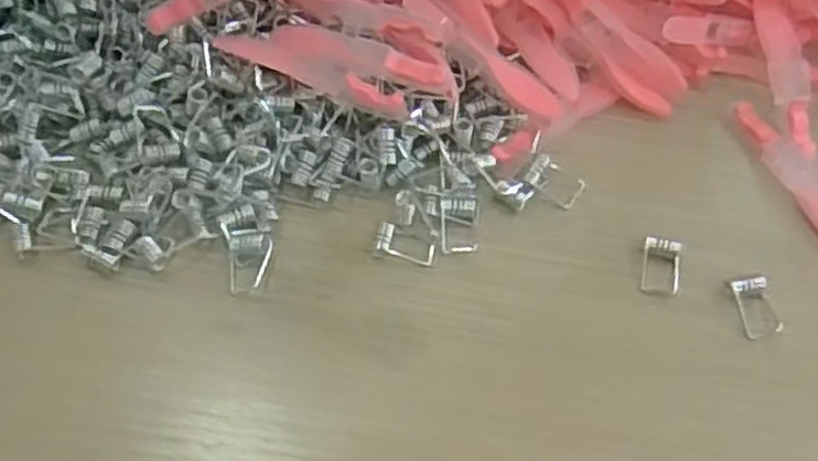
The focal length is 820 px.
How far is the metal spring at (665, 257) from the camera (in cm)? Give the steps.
Opposite edges: (663, 237), (658, 294)
Physical size ~ 2.1 cm
Size in pixels = sqrt((663 - 658)**2 + (294 - 237)**2) = 57 px
Distance = focal length * physical size / size in pixels = 820 * 2.1 / 57 = 30.2 cm
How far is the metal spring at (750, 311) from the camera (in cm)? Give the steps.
Opposite edges: (743, 276), (764, 336)
Physical size ~ 2.3 cm
Size in pixels = sqrt((764 - 743)**2 + (336 - 276)**2) = 64 px
Distance = focal length * physical size / size in pixels = 820 * 2.3 / 64 = 29.5 cm
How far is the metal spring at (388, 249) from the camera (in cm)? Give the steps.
Opposite edges: (375, 236), (435, 253)
Physical size ~ 2.3 cm
Size in pixels = sqrt((435 - 375)**2 + (253 - 236)**2) = 62 px
Distance = focal length * physical size / size in pixels = 820 * 2.3 / 62 = 30.4 cm
